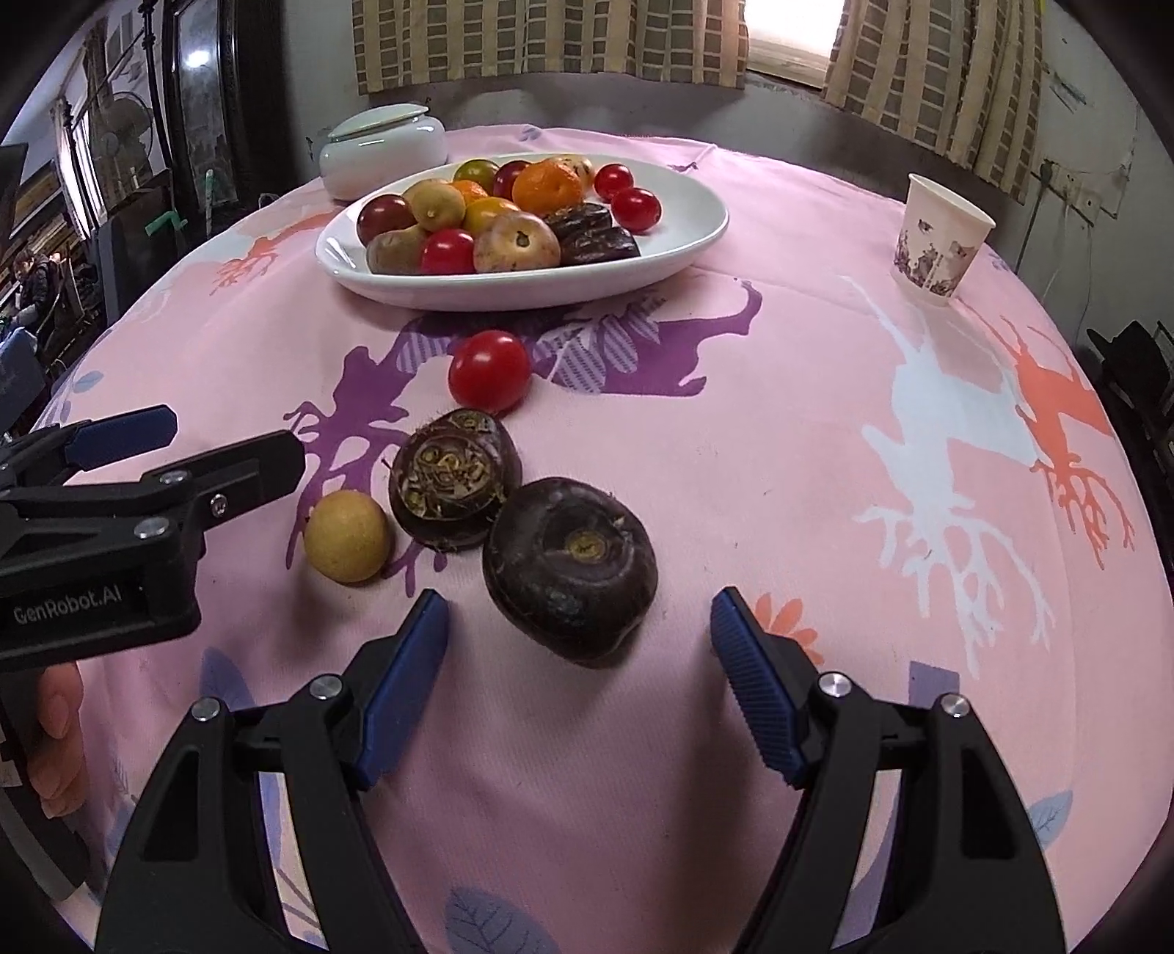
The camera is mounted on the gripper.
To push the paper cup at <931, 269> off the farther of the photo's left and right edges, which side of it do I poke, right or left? right
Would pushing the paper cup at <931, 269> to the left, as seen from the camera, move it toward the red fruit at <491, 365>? yes
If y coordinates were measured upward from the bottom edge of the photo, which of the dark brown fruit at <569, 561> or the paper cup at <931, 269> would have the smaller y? the dark brown fruit
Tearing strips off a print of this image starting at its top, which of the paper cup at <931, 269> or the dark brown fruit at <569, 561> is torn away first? the paper cup
